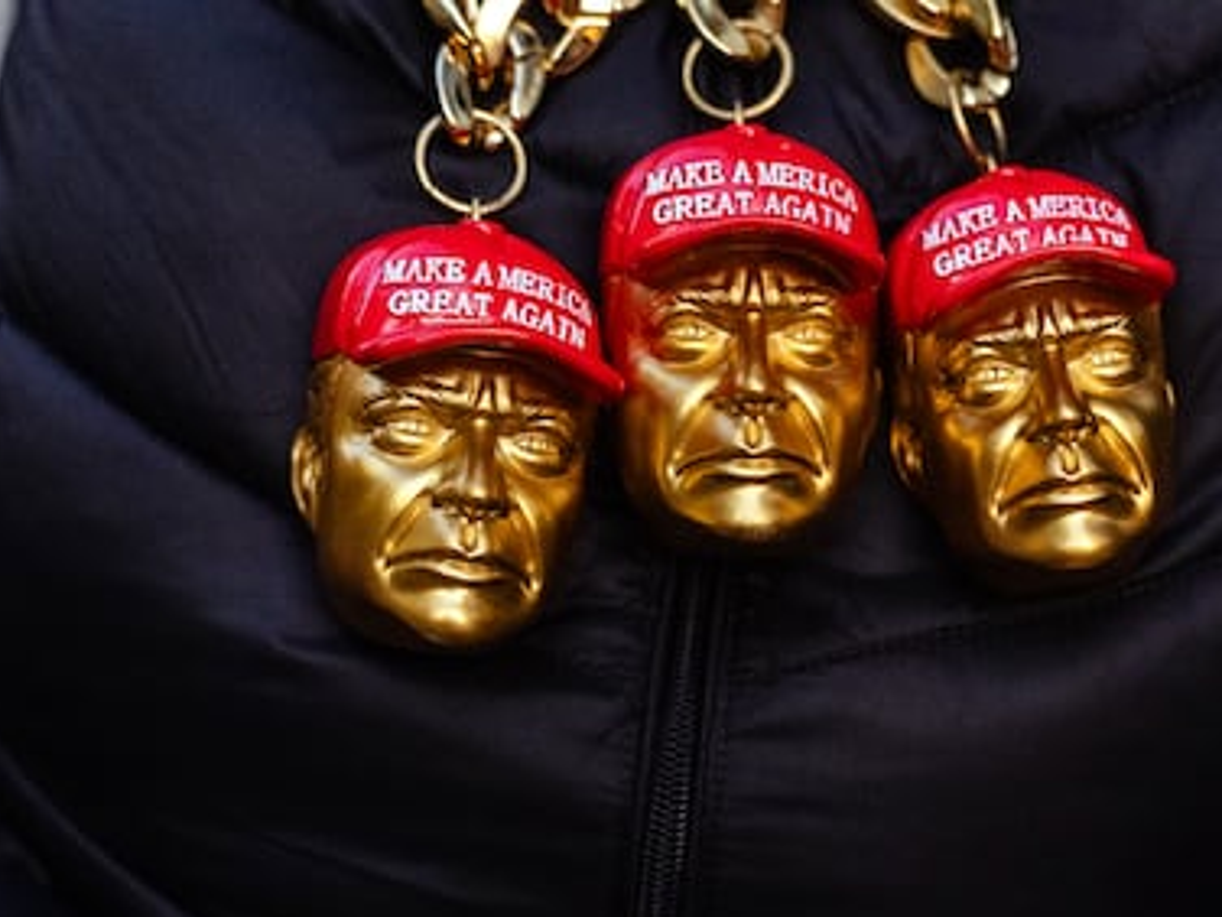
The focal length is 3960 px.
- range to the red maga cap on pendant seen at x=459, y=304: 73.3 cm
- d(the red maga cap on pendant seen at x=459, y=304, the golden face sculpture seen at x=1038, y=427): 11.2 cm
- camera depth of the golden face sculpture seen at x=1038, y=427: 75.2 cm
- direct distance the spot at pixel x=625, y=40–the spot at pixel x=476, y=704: 13.4 cm
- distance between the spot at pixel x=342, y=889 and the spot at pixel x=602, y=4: 18.1 cm
